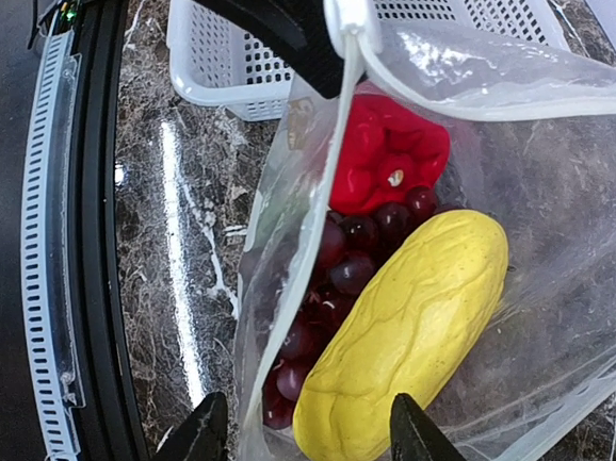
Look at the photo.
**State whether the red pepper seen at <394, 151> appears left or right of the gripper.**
Right

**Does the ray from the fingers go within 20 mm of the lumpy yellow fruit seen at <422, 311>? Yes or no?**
No

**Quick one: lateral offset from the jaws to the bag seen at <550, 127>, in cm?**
27.8 cm right

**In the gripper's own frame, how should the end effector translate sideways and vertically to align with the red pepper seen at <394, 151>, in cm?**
4.3 cm right, 4.4 cm up

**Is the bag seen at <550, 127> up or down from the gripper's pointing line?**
Up

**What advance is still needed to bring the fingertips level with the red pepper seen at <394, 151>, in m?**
Approx. 0.116 m

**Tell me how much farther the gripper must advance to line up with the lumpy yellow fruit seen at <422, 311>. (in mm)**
Approx. 27 mm

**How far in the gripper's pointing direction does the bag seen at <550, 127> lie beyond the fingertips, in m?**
Approx. 0.301 m

